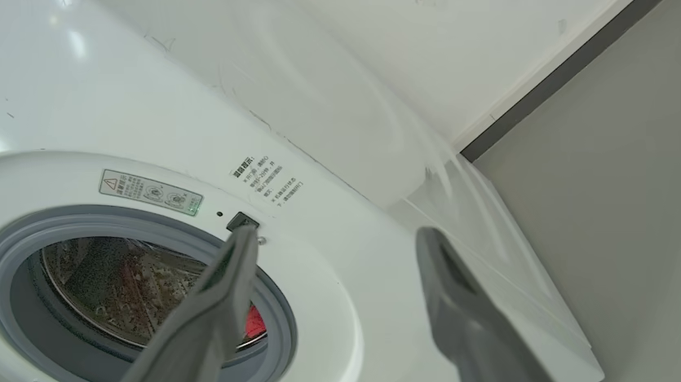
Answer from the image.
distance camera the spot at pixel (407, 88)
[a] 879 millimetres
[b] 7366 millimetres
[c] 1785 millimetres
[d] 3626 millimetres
[a]
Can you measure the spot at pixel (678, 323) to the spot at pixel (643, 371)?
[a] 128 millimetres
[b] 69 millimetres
[b]
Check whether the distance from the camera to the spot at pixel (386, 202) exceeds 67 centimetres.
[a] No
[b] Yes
[a]
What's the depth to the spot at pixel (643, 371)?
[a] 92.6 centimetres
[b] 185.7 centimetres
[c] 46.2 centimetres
[c]
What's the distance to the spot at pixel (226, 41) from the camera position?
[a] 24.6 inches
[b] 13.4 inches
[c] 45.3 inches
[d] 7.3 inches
[b]
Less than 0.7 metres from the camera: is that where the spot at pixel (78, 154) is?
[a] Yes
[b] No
[a]
